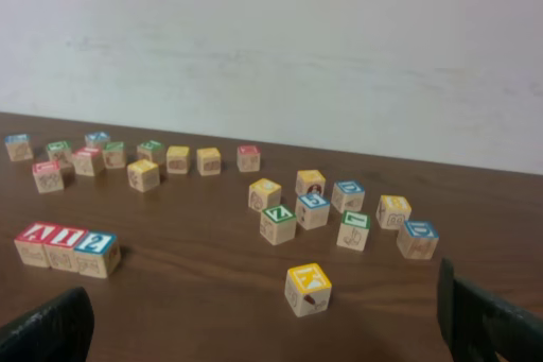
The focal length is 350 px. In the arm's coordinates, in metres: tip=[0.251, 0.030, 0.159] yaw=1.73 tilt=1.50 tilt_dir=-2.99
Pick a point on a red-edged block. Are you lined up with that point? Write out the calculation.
Red-edged block: pixel (30, 240)
Going straight down, the gripper lands: below the picture
Offset right in the picture ≈ -0.211 m
Offset up in the picture ≈ 0.193 m
Picture right, in the arm's axes = (cos(yaw), sin(yaw)) = (cos(1.73), sin(1.73)) = (-0.159, 0.987)
Picture up, in the arm's axes = (-sin(yaw), cos(yaw)) = (-0.987, -0.159)
Move = offset right · picture right + offset up · picture up = -0.211 · (-0.159, 0.987) + 0.193 · (-0.987, -0.159) = (-0.157, -0.239) m
New position = tip + move = (0.251, 0.030) + (-0.157, -0.239) = (0.094, -0.209) m
Distance to move = √((-0.157)² + (-0.239)²) = 0.286 m
Lined up (within 0.02 m)? 0.286 ≥ 0.02, so no
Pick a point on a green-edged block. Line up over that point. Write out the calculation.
Green-edged block: pixel (354, 219)
Going straight down, the gripper lands: below the picture
Offset right in the picture ≈ 0.111 m
Offset up in the picture ≈ 0.255 m
Picture right, in the arm's axes = (cos(yaw), sin(yaw)) = (cos(1.73), sin(1.73)) = (-0.159, 0.987)
Picture up, in the arm's axes = (-sin(yaw), cos(yaw)) = (-0.987, -0.159)
Move = offset right · picture right + offset up · picture up = 0.111 · (-0.159, 0.987) + 0.255 · (-0.987, -0.159) = (-0.269, 0.069) m
New position = tip + move = (0.251, 0.030) + (-0.269, 0.069) = (-0.018, 0.099) m
Distance to move = √((-0.269)² + 0.069²) = 0.278 m
Lined up before the move (within 0.02 m)? 0.278 ≥ 0.02, so no
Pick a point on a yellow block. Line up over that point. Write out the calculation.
Yellow block: pixel (310, 279)
Going straight down, the gripper lands: below the picture
Offset right in the picture ≈ 0.050 m
Offset up in the picture ≈ 0.159 m
Picture right, in the arm's axes = (cos(yaw), sin(yaw)) = (cos(1.73), sin(1.73)) = (-0.159, 0.987)
Picture up, in the arm's axes = (-sin(yaw), cos(yaw)) = (-0.987, -0.159)
Move = offset right · picture right + offset up · picture up = 0.050 · (-0.159, 0.987) + 0.159 · (-0.987, -0.159) = (-0.165, 0.024) m
New position = tip + move = (0.251, 0.030) + (-0.165, 0.024) = (0.086, 0.054) m
Distance to move = √((-0.165)² + 0.024²) = 0.167 m
Lined up before the move (within 0.02 m)? 0.167 ≥ 0.02, so no
